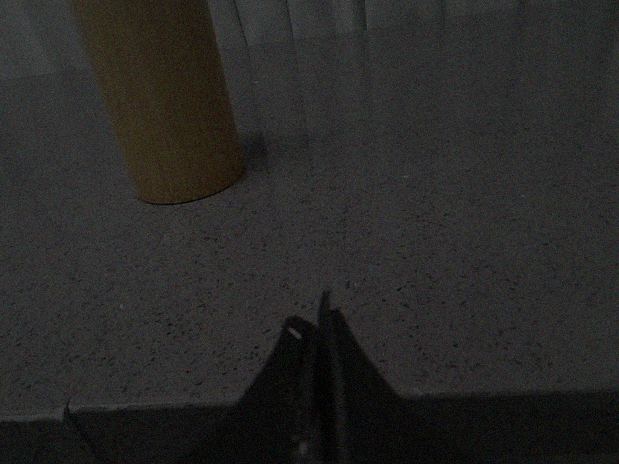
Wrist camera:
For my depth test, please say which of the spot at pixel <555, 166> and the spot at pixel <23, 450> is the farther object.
the spot at pixel <555, 166>
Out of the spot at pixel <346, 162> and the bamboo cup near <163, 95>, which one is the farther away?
the spot at pixel <346, 162>
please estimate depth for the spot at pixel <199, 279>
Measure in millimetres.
roughly 249 mm
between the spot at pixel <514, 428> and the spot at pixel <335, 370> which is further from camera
the spot at pixel <514, 428>
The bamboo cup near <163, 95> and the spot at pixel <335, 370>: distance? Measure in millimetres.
roughly 242 mm
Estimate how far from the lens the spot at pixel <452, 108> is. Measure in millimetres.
roughly 397 mm
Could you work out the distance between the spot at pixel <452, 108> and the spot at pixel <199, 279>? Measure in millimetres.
roughly 260 mm
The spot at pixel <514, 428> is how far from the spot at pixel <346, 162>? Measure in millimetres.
roughly 208 mm
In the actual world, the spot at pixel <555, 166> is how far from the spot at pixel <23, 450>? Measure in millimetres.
roughly 307 mm
